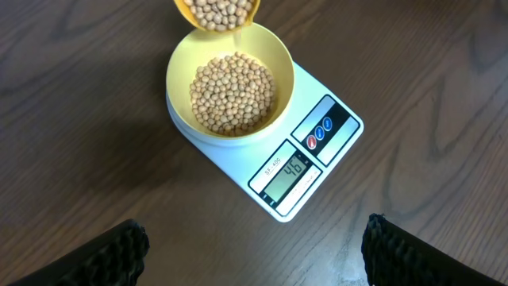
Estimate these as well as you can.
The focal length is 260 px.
Determine the displacement, expressed in the gripper frame, that brings the fingertips to the bowl at (203, 46). (Unit: millimetres) Tell me briefly. -> Approximately 54 mm left, 45 mm up and 214 mm forward.
Does the white digital scale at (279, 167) lie left or right of the jaws? Tell me briefly. -> My answer: right.
How far is the white digital scale in front of your fingers, counting only the gripper's forward direction, in millimetres? Answer in a sentence. -> I'd say 174 mm.
